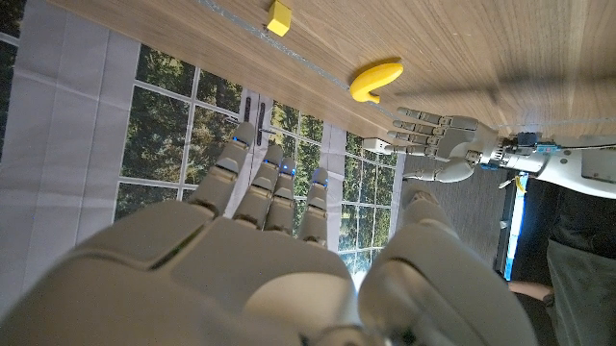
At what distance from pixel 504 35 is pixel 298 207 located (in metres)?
0.63

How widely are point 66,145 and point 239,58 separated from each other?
0.36 metres

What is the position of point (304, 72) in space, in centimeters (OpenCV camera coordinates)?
(-1.7, -22.3, 47.7)

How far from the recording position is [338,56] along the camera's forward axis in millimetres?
394

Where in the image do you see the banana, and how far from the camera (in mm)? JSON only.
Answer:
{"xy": [376, 79], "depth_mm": 395}

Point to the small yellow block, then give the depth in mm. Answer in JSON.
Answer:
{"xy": [279, 15], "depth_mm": 296}

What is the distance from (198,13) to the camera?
0.34 m

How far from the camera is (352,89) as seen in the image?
1.514ft

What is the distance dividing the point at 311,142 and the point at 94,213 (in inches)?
23.59

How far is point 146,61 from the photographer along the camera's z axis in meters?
0.47

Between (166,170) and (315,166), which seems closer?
(166,170)

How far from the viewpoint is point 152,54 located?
0.48 m

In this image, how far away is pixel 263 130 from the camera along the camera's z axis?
2.167ft

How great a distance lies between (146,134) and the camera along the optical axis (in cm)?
48.3

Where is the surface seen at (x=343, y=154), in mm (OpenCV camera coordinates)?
(132, -104, 912)

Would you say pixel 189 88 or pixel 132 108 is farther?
pixel 189 88

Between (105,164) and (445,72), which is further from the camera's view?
(105,164)

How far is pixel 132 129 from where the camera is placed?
0.47 metres

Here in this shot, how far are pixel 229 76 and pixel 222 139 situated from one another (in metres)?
0.15
